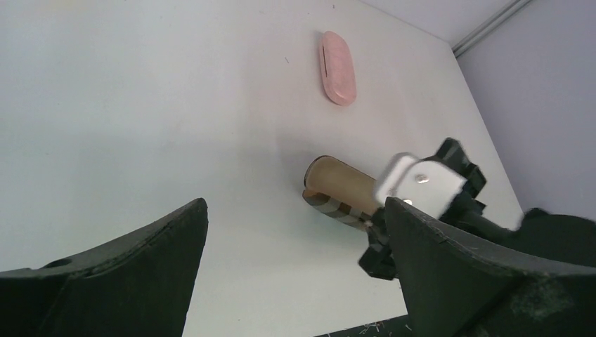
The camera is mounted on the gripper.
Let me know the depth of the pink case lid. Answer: approx. 0.521 meters
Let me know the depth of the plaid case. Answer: approx. 0.377 meters
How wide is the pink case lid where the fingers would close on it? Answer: approx. 0.060 meters
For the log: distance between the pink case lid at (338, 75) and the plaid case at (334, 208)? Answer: approx. 0.257 meters
